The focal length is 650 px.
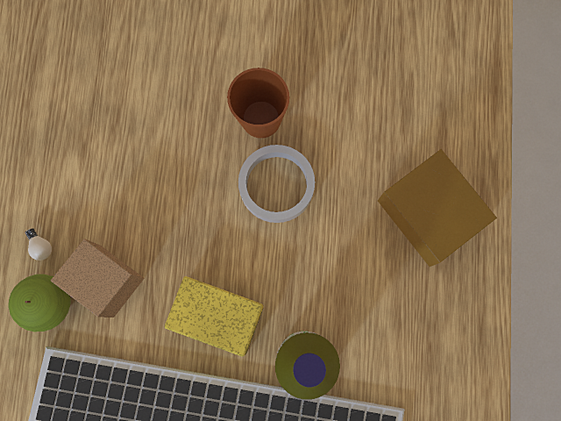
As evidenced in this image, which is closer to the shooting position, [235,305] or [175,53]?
[235,305]

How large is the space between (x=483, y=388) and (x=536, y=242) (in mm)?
1025

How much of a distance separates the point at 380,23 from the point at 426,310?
1.262 feet

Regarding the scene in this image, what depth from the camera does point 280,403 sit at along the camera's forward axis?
0.76 meters

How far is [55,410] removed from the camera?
0.77 m

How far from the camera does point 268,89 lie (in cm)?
80.4

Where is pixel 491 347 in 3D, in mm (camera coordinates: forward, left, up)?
(789, -261, -170)

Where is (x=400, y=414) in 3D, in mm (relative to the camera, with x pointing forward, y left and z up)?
(763, -142, -242)

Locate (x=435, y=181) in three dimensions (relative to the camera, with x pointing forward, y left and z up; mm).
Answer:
(765, -185, 34)

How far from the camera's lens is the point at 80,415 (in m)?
0.77

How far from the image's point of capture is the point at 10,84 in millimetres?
852

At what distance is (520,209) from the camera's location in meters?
1.71

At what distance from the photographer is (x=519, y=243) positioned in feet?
5.57

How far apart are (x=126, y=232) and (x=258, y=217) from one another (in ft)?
0.54

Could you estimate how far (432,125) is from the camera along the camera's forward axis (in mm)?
838

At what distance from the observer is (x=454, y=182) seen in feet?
2.51

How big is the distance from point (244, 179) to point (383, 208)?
18.0cm

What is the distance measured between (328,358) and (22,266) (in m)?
0.41

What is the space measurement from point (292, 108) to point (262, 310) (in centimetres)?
26.2
